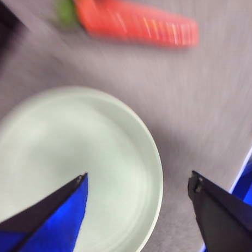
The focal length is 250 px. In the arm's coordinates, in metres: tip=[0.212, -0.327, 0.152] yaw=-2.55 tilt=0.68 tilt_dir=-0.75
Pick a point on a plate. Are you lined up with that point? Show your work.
Plate: pixel (63, 162)
Spot straight below the gripper: (164, 193)
Error right in the image ≈ -0.113 m
Error up in the image ≈ 0.036 m
Image right, in the arm's axes = (cos(yaw), sin(yaw)) = (cos(-2.55), sin(-2.55)) = (-0.830, -0.558)
Image up, in the arm's axes = (-sin(yaw), cos(yaw)) = (0.558, -0.830)
Move = error right · image right + error up · image up = -0.113 · (-0.830, -0.558) + 0.036 · (0.558, -0.830) = (0.114, 0.033) m
Target = tip + move = (0.212, -0.327) + (0.114, 0.033) = (0.326, -0.294) m
Length of the move = √(0.114² + 0.033²) = 0.119 m
Lined up (within 0.02 m)? 0.119 ≥ 0.02, so no
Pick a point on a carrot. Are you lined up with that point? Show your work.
Carrot: pixel (135, 23)
Spot straight below the gripper: (164, 193)
Error right in the image ≈ -0.021 m
Error up in the image ≈ 0.186 m
Image right, in the arm's axes = (cos(yaw), sin(yaw)) = (cos(-2.55), sin(-2.55)) = (-0.830, -0.558)
Image up, in the arm's axes = (-sin(yaw), cos(yaw)) = (0.558, -0.830)
Move = error right · image right + error up · image up = -0.021 · (-0.830, -0.558) + 0.186 · (0.558, -0.830) = (0.121, -0.143) m
Target = tip + move = (0.212, -0.327) + (0.121, -0.143) = (0.333, -0.470) m
Length of the move = √(0.121² + (-0.143)²) = 0.187 m
Lined up (within 0.02 m)? 0.187 ≥ 0.02, so no
